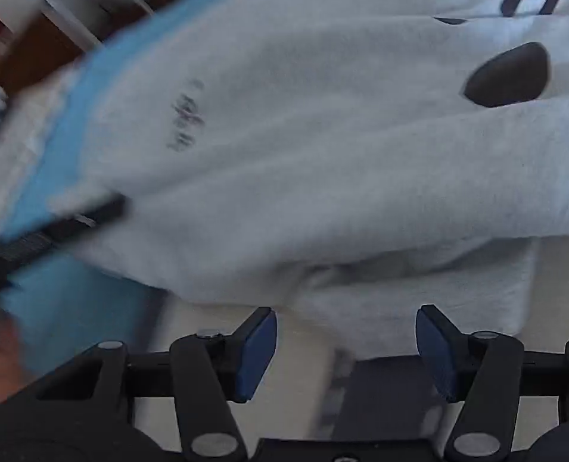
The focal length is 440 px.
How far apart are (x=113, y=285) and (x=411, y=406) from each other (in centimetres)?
24.0

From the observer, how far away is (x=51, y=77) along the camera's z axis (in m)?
1.35

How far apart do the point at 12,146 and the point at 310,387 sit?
72.1 cm

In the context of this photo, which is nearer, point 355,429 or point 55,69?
point 355,429

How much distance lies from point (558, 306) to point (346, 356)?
0.10 metres

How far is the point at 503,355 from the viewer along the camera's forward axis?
80 mm

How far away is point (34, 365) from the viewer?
1.113ft

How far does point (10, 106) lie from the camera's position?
0.67 meters

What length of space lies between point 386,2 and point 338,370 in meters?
0.26

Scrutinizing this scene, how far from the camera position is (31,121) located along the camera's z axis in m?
0.70

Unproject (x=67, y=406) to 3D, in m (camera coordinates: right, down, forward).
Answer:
(-0.038, 0.030, 0.065)

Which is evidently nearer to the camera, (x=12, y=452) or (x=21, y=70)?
(x=12, y=452)

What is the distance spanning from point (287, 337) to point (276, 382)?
23 millimetres

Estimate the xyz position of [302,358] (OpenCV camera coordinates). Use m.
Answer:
(0.008, 0.061, 0.209)

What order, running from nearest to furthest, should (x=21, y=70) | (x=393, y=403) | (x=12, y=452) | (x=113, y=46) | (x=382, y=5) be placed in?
1. (x=12, y=452)
2. (x=393, y=403)
3. (x=382, y=5)
4. (x=113, y=46)
5. (x=21, y=70)

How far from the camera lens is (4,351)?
23.1 cm

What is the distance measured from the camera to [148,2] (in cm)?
165.4

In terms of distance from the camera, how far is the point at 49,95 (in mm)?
744

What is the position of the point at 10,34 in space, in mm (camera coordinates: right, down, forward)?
(-990, -664, 1229)

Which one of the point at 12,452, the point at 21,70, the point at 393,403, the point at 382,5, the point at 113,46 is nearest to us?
the point at 12,452

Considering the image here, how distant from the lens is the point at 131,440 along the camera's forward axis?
59 mm

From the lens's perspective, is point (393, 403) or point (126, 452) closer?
point (126, 452)
